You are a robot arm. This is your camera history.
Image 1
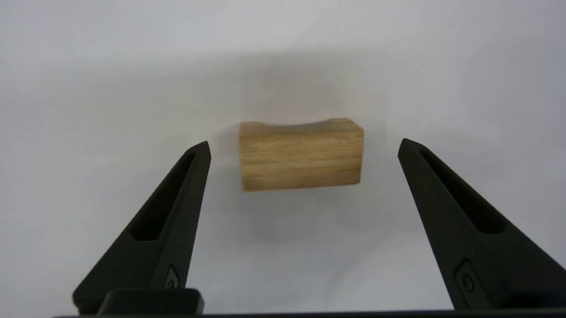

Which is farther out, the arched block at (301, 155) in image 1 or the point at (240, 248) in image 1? point at (240, 248) in image 1
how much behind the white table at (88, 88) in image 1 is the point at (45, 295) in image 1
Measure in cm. 3.7
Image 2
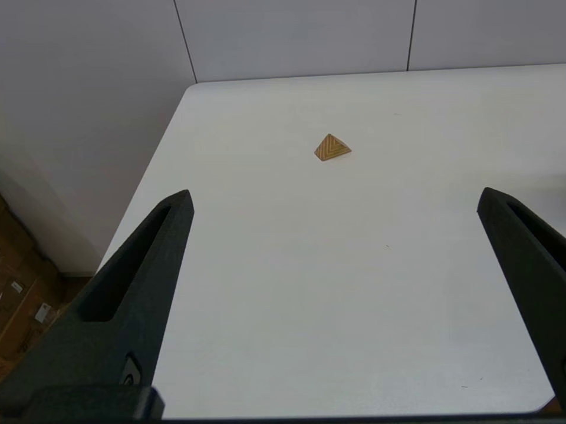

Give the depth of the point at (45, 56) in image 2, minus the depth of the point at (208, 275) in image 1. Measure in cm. 54.8
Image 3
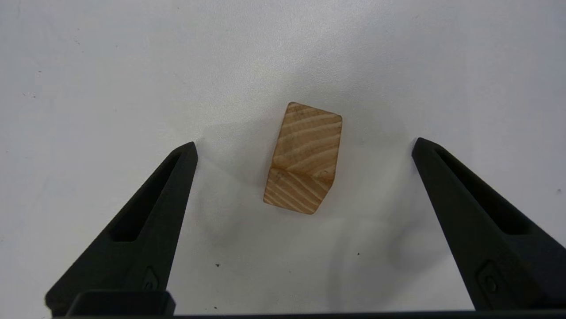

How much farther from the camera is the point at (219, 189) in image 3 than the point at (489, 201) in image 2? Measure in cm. 2.5
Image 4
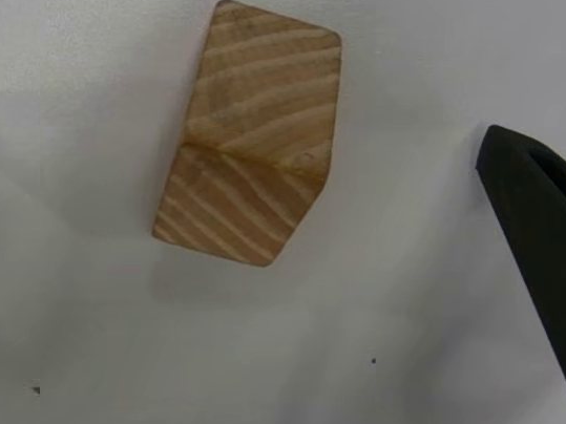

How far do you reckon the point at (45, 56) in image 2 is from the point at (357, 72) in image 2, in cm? 57.3
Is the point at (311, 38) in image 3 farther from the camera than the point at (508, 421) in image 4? no
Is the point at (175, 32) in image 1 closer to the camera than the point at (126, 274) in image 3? no
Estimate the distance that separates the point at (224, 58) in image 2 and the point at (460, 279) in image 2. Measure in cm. 56.1
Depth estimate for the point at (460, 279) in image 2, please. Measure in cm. 36.1
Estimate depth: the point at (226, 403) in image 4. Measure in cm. 14.3
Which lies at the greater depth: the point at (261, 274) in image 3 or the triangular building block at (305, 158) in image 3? point at (261, 274) in image 3
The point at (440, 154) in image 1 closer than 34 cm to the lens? yes
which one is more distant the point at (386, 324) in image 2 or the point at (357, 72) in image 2 point at (357, 72) in image 2
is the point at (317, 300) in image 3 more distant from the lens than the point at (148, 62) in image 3 yes
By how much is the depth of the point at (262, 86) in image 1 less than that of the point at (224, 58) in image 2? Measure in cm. 55.5
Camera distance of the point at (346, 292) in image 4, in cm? 14.0
